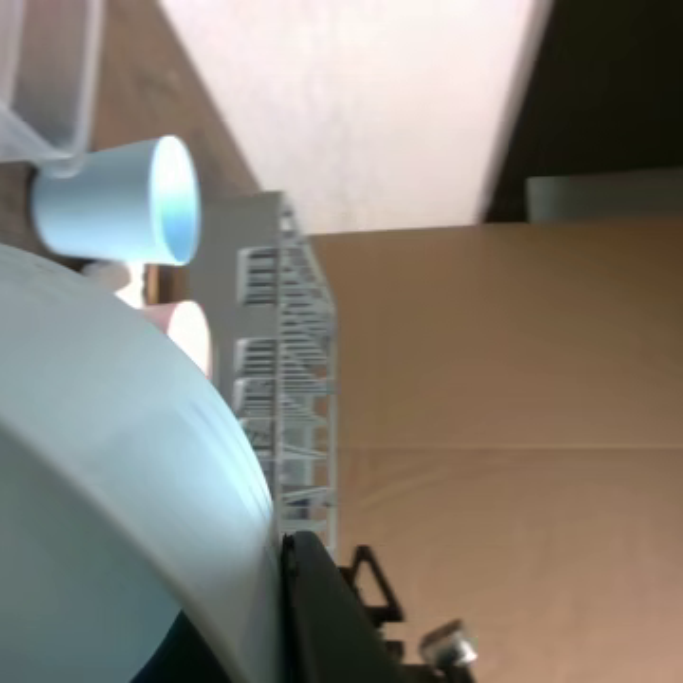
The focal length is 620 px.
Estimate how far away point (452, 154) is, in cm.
88.8
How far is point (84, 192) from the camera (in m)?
0.351
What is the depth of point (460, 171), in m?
0.941
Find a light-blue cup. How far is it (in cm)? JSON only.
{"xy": [116, 215], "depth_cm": 34.6}
